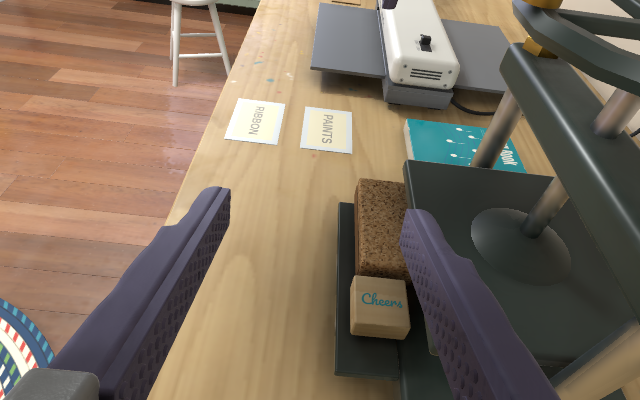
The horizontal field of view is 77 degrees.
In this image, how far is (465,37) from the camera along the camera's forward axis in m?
0.780

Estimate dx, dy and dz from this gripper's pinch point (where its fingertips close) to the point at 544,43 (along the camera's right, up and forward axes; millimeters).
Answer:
(105, 80, 18)

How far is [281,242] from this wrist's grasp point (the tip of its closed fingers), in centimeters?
25.5

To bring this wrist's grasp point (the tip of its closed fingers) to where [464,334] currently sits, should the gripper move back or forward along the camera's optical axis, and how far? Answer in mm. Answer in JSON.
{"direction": "back", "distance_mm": 70}

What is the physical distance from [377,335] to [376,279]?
0.145 feet

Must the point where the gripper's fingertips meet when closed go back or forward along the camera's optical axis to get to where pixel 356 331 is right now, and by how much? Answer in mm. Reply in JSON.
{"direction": "forward", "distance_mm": 145}

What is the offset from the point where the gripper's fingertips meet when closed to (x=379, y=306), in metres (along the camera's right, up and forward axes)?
(0.048, -0.077, 0.148)

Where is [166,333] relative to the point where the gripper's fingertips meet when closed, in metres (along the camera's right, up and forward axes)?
(-0.036, -0.025, -0.072)

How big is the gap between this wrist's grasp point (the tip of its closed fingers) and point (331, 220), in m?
0.279

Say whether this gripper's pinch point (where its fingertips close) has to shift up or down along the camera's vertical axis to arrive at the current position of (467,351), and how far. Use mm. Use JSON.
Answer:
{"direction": "down", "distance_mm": 29}

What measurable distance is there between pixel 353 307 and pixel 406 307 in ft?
0.138

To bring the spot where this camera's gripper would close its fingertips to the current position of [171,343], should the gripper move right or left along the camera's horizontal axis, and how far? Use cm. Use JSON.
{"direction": "left", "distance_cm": 3.7}

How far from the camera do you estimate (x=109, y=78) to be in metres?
2.186

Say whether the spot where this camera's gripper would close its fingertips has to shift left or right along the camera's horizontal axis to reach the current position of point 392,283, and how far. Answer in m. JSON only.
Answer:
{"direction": "right", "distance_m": 0.061}

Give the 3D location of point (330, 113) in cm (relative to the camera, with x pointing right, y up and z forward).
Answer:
(1.6, 12.8, 59.4)

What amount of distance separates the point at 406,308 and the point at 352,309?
43 millimetres

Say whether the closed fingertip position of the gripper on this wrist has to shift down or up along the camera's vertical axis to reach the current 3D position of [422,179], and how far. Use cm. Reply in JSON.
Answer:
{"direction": "up", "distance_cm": 2.6}

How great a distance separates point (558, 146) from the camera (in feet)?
0.829

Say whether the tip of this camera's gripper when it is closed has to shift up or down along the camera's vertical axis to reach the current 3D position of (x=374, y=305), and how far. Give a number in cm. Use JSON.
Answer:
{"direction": "down", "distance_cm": 7.6}

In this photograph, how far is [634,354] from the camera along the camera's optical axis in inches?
7.74
